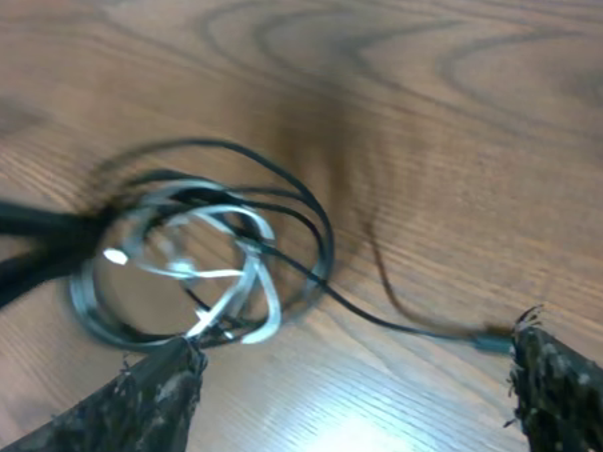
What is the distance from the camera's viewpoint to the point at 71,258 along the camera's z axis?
9.39 inches

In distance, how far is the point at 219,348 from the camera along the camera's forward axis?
0.395 metres

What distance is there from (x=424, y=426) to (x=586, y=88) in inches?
10.54

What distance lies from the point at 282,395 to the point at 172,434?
278mm

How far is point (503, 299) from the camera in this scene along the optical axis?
0.290m

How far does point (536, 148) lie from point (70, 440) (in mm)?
322

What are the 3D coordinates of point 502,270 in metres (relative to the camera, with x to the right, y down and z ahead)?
(0.142, 0.031, 0.294)

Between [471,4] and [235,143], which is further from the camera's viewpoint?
[235,143]

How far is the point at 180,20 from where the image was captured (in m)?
0.510

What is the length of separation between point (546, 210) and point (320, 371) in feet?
0.684

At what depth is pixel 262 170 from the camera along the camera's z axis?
1.349ft

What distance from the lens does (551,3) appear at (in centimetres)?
31.2

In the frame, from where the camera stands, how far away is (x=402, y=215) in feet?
1.106

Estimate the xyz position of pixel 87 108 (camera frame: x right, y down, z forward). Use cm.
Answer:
(-26.2, -14.5, 55.8)

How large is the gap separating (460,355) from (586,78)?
220 millimetres

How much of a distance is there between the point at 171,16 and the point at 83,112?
0.162 metres

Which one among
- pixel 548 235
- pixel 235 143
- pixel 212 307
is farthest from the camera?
pixel 235 143

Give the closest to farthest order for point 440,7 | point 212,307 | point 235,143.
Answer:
point 440,7
point 212,307
point 235,143

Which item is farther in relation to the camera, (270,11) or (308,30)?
(270,11)

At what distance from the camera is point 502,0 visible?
331 mm

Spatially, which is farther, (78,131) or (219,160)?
(78,131)

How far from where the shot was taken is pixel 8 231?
0.214 meters

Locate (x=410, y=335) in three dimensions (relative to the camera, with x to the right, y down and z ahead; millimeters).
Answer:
(81, 81, 316)
